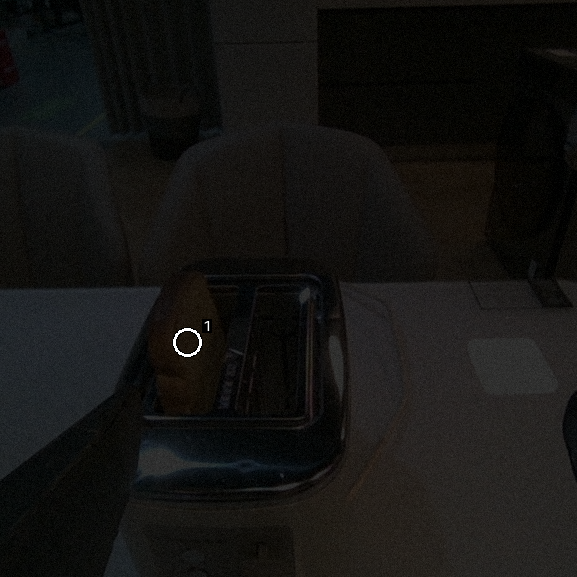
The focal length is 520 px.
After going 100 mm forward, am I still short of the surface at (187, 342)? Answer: yes
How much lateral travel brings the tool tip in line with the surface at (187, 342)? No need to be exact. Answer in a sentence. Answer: I'd say 88 mm left.
